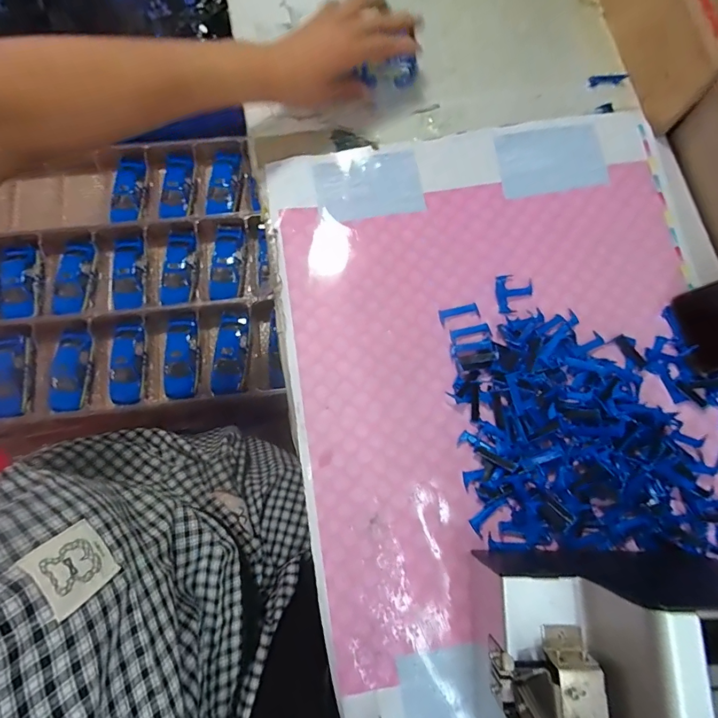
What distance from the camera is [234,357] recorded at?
65.3 centimetres

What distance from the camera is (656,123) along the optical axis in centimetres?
45.2

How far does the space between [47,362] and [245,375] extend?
311 mm

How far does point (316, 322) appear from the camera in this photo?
0.401 meters

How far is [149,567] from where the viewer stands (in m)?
0.291

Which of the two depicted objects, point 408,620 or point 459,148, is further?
point 459,148

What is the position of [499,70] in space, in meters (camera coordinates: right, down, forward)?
(0.156, -0.322, 0.472)

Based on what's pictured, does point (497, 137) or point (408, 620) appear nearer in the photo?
point (408, 620)

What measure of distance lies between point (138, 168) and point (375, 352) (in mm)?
616

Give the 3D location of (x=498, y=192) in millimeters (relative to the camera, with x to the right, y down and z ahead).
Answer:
(143, -171, 435)

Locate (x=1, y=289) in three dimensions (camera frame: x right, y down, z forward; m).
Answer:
(-0.561, -0.108, 0.663)

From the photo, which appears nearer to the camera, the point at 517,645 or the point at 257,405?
the point at 517,645

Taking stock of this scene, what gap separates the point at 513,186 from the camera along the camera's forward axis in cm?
43.5

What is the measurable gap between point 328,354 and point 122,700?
0.272 metres

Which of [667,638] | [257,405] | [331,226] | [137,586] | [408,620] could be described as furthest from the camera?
[257,405]

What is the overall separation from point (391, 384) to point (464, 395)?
0.219 ft

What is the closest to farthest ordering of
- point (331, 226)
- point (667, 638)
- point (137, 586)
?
point (667, 638) → point (137, 586) → point (331, 226)

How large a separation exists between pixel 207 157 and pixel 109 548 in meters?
0.702

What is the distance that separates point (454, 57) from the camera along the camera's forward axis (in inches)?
18.75

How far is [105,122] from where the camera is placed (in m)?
0.328

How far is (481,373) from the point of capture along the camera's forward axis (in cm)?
38.5

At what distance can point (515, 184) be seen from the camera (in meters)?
0.435

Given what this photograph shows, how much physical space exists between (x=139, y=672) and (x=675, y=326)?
508 millimetres
